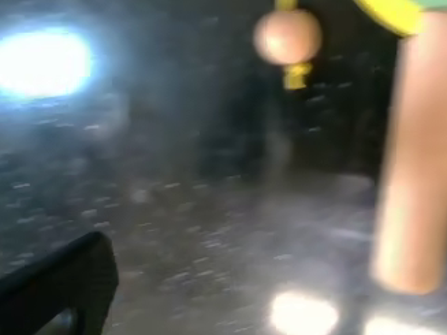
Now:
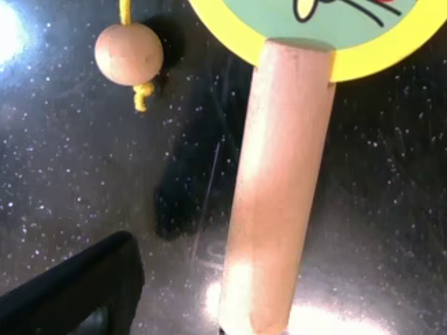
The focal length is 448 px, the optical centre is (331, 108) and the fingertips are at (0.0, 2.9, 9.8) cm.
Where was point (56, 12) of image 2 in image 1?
[215, 9]
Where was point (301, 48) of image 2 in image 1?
out of view
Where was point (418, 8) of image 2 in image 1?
out of view
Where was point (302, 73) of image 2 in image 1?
out of view
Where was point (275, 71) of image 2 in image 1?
[430, 36]
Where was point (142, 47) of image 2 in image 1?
[305, 28]
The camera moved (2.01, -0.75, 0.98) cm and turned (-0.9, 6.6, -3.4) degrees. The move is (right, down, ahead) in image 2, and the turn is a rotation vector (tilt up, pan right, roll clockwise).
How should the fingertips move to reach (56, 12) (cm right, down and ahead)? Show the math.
Match in image 1: (215, 9)
Lens distortion: small
Corrected for the turn = (215, 9) rotated by (0.9, -6.6, 3.4) degrees = (164, -11)
Disparity in x = 164 - 56 = 108 px
Pixels from centre = 164 - 331 = -167 px
Depth = (focal length · move right - pixels from centre · move ahead) / disparity = (448 · 2.01 - (-167) · 0.98) / 108 = (900.48 - (-163.66)) / 108 = 1064.14 / 108 = 9.9 cm
Right of the camera = (x - centre x) · depth / focal length = (56 - 331) · 9.9 / 448 = -6.1 cm
Down from the camera = (y - centre y) · depth / focal length = (12 - 108) · 9.9 / 448 = -2.1 cm
From the fingertips = (right, down, depth) - fingertips = (-6.1, -2.1, 9.9) - (0.0, 2.9, 9.8) = (-6.1, -5.0, 0.1) cm
Is that point where the fingertips would close? no
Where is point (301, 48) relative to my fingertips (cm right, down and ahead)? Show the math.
Match in image 1: out of view, so can't triangulate
Estimated depth ≈ 8.2 cm
Right of the camera = (x - centre x) · depth / focal length = (301 - 331) · 8.2 / 448 = -0.5 cm
Down from the camera = (y - centre y) · depth / focal length = (48 - 108) · 8.2 / 448 = -1.1 cm
From the fingertips = (right, down, depth) - fingertips = (-0.5, -1.1, 8.2) - (0.0, 2.9, 9.8) = (-0.5, -4.0, -1.6) cm
Is that point where the fingertips would close? no
